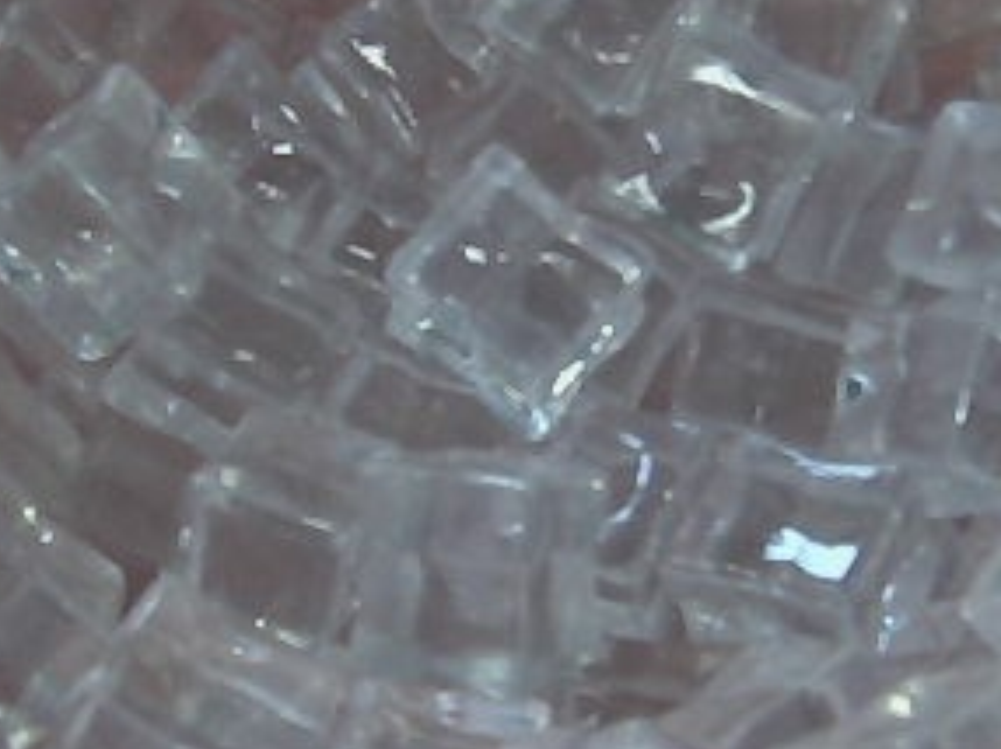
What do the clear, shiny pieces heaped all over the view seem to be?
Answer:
They look like ice cubes.
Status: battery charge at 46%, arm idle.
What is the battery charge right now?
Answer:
The battery charge is 46%.
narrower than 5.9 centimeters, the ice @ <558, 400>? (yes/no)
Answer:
Yes.
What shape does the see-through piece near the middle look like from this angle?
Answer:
A diamond
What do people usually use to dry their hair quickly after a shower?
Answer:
A hair dryer
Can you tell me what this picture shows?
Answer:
It is a close-up of a pile of clear, glossy, block-like pieces that look like ice cubes, with bright glints of light on them.
